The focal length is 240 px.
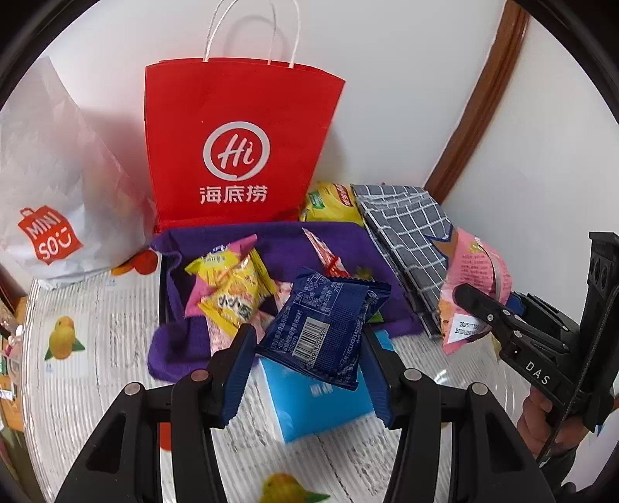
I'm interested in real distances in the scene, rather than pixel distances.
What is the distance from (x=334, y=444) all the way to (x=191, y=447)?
9.64 inches

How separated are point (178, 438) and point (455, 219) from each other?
0.752 metres

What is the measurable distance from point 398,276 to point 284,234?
207 millimetres

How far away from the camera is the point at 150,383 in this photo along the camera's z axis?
207mm

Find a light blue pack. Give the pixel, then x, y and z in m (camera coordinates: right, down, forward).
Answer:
(313, 402), at (0.009, 0.124, 0.196)

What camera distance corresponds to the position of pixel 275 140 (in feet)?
0.866

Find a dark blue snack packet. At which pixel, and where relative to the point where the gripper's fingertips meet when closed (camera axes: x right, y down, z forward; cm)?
(325, 325), offset (1.0, -0.8, -2.0)

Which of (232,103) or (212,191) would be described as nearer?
(232,103)

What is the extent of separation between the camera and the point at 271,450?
20.1cm

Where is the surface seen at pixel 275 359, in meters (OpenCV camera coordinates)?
(-0.014, 0.044, 0.110)

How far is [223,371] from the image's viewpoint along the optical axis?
77 mm

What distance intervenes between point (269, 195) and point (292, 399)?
265 millimetres

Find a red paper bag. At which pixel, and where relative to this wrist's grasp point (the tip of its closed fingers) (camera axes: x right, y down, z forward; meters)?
[240,147], offset (-0.078, -0.183, 0.126)

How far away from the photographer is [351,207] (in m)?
0.453

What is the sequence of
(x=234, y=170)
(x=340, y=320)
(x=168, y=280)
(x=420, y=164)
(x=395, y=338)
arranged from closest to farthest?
(x=340, y=320)
(x=168, y=280)
(x=234, y=170)
(x=395, y=338)
(x=420, y=164)

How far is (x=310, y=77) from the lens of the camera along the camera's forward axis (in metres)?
0.203

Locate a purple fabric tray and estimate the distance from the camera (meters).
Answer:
(279, 240), 0.381 meters

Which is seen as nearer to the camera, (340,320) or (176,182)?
(340,320)

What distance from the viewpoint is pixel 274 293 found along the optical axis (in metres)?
0.299

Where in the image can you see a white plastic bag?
[47,186]

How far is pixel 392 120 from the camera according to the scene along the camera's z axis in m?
0.413

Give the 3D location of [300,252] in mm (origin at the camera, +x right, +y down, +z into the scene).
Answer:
(-7, -27, 384)

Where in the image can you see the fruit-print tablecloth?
[89,317]
